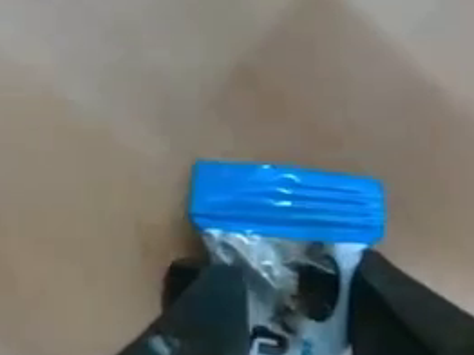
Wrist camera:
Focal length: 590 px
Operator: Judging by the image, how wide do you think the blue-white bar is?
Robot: approx. 1.2 centimeters
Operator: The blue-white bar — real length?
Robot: approx. 3.3 centimeters
